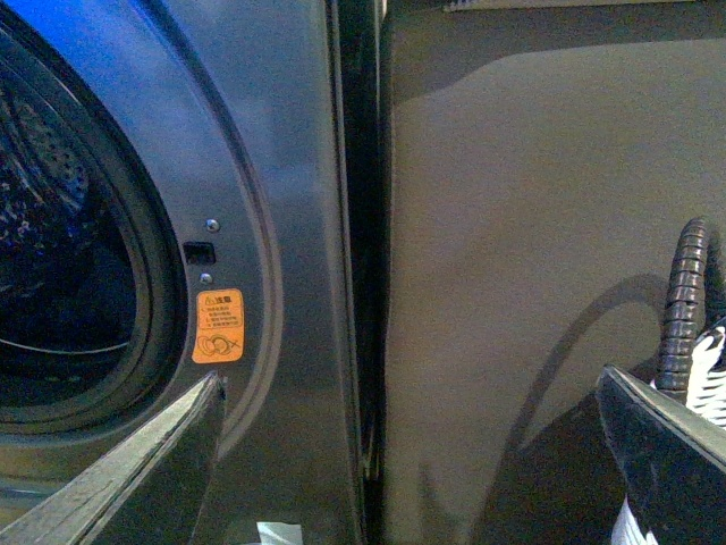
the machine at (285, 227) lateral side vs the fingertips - left
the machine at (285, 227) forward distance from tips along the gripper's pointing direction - 16.7 centimeters
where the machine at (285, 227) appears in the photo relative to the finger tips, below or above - above
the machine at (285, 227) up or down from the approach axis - down
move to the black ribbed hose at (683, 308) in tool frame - 11.3 centimeters to the right, 2.5 centimeters down, 6.5 centimeters forward
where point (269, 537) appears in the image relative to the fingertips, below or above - below
